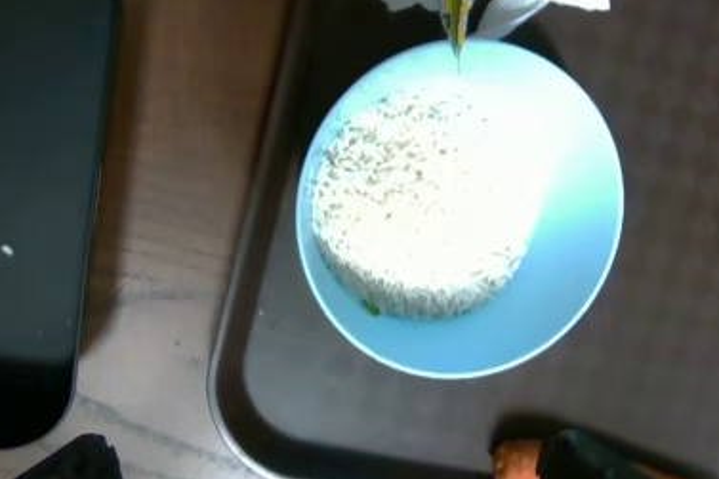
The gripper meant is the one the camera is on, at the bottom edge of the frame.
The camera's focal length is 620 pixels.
- How far off is the carrot at (517, 455) from whoever took this picture? Tell me briefly.
- The carrot at (517, 455) sits 27.1 centimetres from the camera.
- how far sideways is the carrot at (517, 455) from the tool tip
Use a full sentence.
- The horizontal offset in the image from the tool tip to the carrot at (517, 455) is 8.5 centimetres right.
